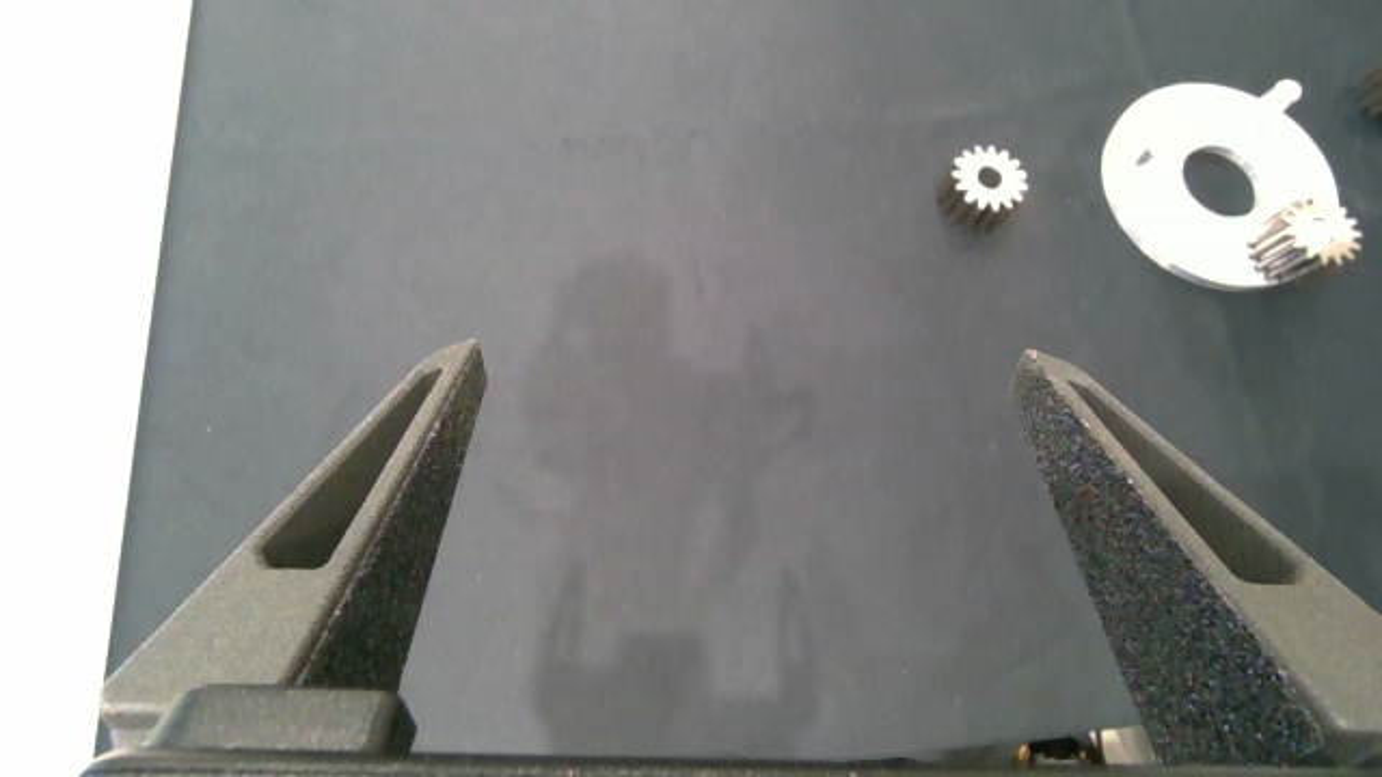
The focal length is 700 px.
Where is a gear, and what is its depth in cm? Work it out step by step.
Position in the image: (985, 182)
Endpoints: (961, 223), (1006, 152)
Size in the image = √((1006 - 961)² + (223 - 152)²) = 84 px
Actual size ≈ 4.6 cm
Depth = focal length × actual size / size in the image = 700 × 4.6 / 84 = 38.3 cm
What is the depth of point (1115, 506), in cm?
9.4
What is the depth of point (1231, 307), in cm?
40.3
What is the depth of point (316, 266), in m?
0.379
